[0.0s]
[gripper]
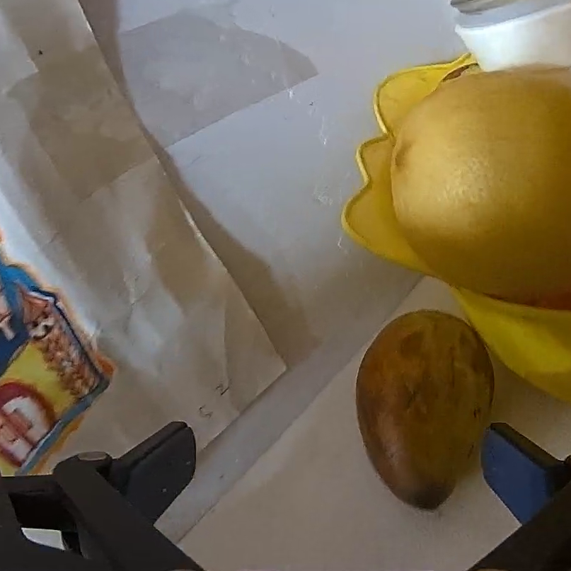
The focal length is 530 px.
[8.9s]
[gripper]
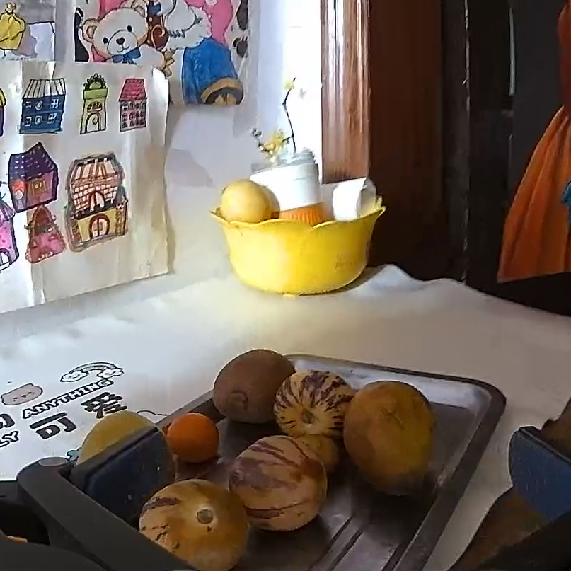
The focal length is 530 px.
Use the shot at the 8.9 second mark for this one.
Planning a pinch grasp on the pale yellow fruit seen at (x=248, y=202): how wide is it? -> 5.6 cm
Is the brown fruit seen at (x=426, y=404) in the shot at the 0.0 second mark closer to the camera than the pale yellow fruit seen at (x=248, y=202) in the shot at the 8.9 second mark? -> yes
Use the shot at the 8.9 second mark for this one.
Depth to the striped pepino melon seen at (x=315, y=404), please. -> 31.2 cm
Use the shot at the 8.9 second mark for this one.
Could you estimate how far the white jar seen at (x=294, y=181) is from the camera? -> 59.1 cm
